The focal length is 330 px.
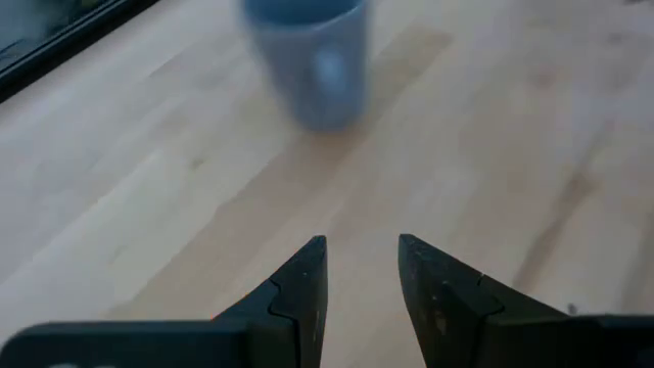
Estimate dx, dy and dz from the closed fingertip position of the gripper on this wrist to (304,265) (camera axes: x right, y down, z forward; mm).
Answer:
(-16, 0, -28)

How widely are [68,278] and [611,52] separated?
1.525 ft

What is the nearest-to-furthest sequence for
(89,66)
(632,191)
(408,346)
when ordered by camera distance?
(408,346), (632,191), (89,66)

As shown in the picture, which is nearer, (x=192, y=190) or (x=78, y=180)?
(x=192, y=190)

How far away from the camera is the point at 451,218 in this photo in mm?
222

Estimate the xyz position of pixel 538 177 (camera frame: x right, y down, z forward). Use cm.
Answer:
(14.5, -0.7, 22.9)

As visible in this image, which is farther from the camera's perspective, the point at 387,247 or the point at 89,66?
the point at 89,66

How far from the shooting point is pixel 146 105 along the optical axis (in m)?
0.321

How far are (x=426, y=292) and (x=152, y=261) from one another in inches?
8.50

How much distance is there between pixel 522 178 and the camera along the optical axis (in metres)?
0.230

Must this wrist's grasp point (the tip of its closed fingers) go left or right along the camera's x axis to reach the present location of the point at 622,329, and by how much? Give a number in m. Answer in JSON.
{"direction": "right", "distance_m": 0.021}

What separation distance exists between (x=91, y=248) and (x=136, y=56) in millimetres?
229

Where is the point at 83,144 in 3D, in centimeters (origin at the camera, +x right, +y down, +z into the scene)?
(-22.9, -4.0, 30.5)

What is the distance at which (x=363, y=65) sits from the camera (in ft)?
0.785

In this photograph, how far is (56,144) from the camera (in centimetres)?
30.9

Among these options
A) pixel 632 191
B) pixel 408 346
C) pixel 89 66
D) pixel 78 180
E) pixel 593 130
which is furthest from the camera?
pixel 89 66

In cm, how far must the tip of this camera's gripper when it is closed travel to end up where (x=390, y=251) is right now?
11.3

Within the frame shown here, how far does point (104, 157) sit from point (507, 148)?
0.336 meters

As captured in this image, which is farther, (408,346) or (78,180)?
(78,180)

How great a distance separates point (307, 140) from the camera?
0.273 m

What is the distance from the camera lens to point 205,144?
0.936 ft

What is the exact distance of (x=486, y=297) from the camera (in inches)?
2.53

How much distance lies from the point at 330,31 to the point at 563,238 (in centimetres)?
19.1

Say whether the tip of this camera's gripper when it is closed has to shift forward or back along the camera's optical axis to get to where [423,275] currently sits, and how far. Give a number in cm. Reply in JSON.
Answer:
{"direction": "back", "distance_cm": 2.7}

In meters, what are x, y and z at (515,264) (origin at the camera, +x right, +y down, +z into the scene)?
(0.114, 0.047, 0.202)

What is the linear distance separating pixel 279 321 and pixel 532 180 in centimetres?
23.0

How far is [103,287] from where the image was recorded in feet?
0.752
